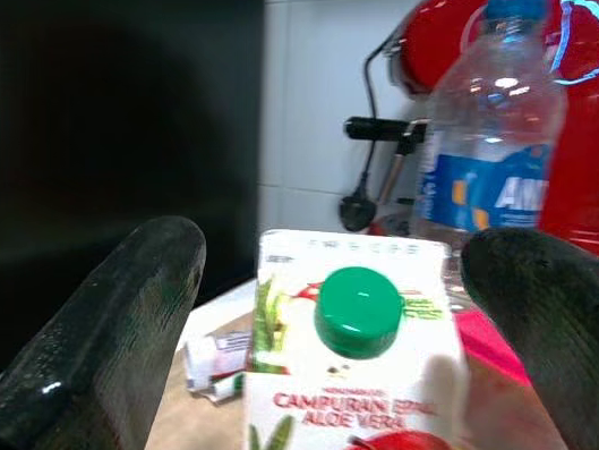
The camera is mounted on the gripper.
**camera to the green cap distance pls**
approx. 13.9cm

**For a two-finger grasp, how wide is the green cap?**
approx. 2.6cm

